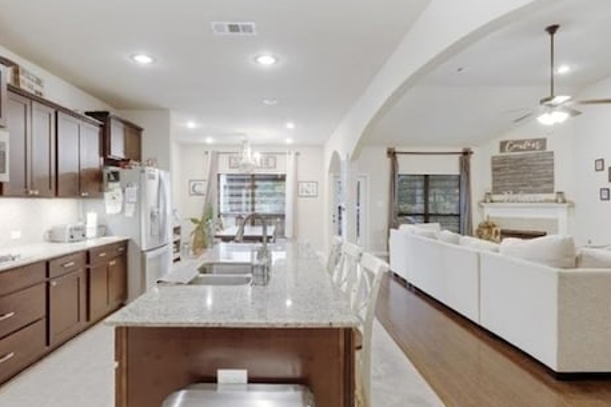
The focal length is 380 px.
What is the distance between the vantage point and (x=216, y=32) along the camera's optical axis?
3.12m

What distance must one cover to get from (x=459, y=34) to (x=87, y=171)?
3.97m

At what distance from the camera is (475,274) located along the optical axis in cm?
399

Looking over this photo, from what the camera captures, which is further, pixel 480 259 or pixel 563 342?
pixel 480 259

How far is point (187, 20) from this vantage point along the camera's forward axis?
290 cm

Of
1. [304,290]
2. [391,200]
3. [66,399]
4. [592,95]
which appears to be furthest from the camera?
[391,200]

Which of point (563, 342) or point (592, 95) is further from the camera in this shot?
point (592, 95)

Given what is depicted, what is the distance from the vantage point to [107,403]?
236 cm

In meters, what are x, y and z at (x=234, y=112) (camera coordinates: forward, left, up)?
(5.99, 1.16, 1.44)

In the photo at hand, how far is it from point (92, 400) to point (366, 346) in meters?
1.87

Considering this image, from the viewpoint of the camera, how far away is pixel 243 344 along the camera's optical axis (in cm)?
154

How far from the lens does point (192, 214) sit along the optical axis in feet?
30.4

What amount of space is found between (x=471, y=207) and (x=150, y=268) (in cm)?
740

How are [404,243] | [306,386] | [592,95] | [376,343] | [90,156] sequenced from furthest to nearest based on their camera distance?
1. [592,95]
2. [404,243]
3. [90,156]
4. [376,343]
5. [306,386]

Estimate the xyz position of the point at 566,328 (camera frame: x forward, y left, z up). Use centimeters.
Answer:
(292, -189, -92)

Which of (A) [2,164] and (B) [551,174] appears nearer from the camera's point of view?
(A) [2,164]

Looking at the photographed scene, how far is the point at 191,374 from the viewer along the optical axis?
1510mm

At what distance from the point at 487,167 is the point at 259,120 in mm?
5760

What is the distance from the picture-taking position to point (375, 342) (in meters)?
3.61

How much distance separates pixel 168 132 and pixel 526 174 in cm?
751

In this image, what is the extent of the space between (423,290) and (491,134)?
16.8 ft

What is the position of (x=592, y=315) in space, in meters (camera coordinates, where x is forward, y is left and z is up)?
(2.95, -2.09, -0.83)

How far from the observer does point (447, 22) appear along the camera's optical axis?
2.62 meters
